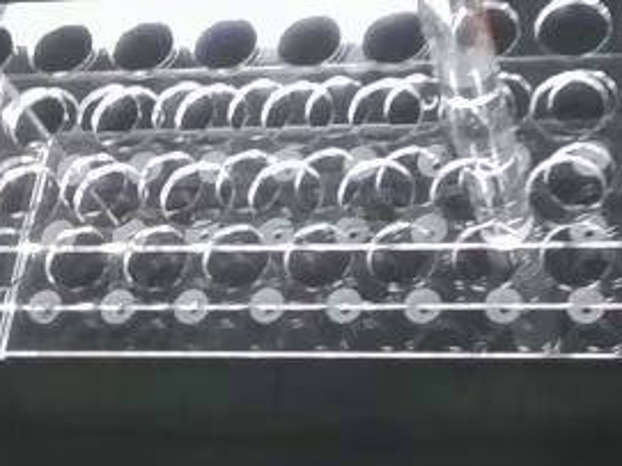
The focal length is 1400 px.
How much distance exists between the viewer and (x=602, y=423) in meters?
0.376

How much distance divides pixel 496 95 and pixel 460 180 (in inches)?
1.33

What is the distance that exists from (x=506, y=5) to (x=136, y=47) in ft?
0.339

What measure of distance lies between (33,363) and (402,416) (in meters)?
0.116

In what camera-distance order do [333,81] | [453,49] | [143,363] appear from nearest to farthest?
[453,49]
[333,81]
[143,363]

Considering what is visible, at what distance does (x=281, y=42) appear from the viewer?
38.5cm

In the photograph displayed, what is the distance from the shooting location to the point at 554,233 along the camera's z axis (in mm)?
373

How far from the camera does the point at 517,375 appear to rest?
0.389 metres

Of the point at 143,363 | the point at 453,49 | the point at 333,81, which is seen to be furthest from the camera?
the point at 143,363

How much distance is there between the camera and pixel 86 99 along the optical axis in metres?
0.399

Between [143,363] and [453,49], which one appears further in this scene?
[143,363]

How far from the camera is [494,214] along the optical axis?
37.4 cm

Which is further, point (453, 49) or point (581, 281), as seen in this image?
point (581, 281)

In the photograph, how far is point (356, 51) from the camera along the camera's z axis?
380 millimetres

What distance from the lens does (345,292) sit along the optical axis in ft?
1.327

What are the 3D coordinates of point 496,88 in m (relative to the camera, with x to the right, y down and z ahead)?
(0.046, -0.036, 0.346)

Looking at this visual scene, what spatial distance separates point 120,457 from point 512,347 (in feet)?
0.384

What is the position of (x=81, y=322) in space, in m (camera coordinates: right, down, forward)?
(-0.069, 0.027, 0.430)

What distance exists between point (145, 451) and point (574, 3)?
0.571 feet

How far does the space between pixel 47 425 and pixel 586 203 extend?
0.561ft

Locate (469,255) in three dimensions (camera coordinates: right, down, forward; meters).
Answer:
(0.044, 0.006, 0.389)

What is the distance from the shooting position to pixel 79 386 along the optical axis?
42.2 centimetres
